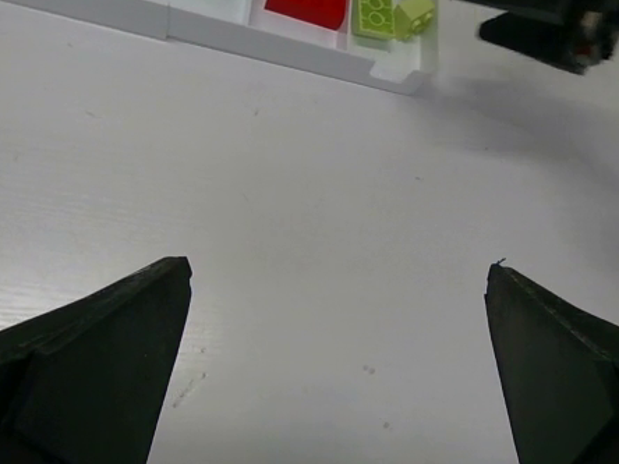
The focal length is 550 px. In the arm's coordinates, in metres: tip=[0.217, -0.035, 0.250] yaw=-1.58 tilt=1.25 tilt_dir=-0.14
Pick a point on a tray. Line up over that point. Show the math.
Tray: at (190, 20)
Going straight down, the gripper lands at: (223, 352)
Offset right in the picture ≈ -0.047 m
Offset up in the picture ≈ 0.230 m
Picture right, in the arm's axes = (cos(yaw), sin(yaw)) = (cos(-1.58), sin(-1.58)) = (-0.009, -1.000)
Picture up, in the arm's axes = (-sin(yaw), cos(yaw)) = (1.000, -0.009)
Move = offset right · picture right + offset up · picture up = -0.047 · (-0.009, -1.000) + 0.230 · (1.000, -0.009) = (0.230, 0.045) m
New position = tip + move = (0.217, -0.035) + (0.230, 0.045) = (0.447, 0.010) m
Length of the move = √(0.230² + 0.045²) = 0.234 m
Already lined up (within 0.02 m)? 0.234 ≥ 0.02, so no
